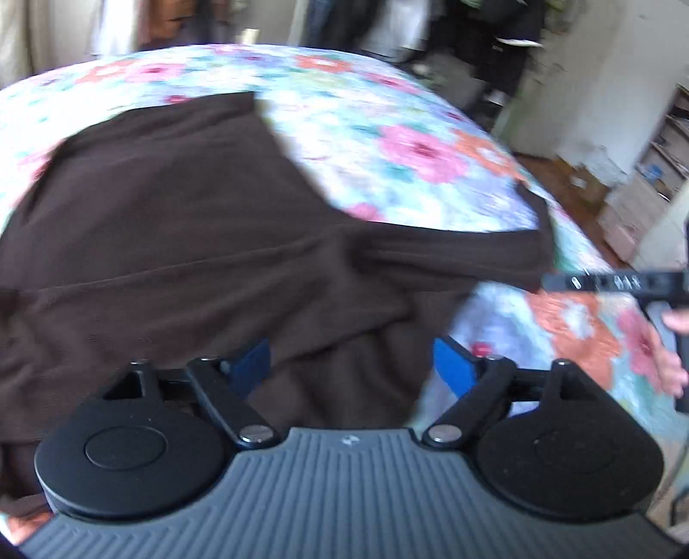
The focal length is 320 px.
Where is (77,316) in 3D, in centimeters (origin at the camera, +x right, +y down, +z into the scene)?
(-21.5, 4.1, 18.5)

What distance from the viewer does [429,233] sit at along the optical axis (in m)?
0.356

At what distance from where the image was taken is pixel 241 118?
0.427 meters

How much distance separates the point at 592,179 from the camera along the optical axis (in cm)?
205.7

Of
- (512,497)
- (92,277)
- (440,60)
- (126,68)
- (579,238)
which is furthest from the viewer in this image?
(440,60)

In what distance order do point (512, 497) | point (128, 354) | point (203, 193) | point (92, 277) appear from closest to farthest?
point (512, 497), point (128, 354), point (92, 277), point (203, 193)

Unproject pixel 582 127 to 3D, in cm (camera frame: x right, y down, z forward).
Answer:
(222.8, -131.3, 224.4)

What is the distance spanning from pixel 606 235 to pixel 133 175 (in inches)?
105.25

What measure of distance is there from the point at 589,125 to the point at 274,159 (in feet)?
10.517

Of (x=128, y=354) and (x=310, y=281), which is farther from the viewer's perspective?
(x=310, y=281)

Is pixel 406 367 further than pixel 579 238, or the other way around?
pixel 579 238

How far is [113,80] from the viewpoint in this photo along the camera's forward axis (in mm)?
479

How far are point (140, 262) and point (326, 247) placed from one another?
0.171 m

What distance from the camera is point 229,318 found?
229 mm

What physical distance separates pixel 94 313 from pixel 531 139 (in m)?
3.012

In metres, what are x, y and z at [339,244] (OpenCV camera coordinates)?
(-0.008, -0.021, 0.303)

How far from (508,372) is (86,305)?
281 mm

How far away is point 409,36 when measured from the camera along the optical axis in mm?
1168

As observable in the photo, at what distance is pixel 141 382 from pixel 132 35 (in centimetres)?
123.9

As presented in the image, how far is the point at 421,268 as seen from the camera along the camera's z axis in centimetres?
31.9

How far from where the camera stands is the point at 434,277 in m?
0.316

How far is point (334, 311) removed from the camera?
10.09 inches

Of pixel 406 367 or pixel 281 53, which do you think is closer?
pixel 406 367
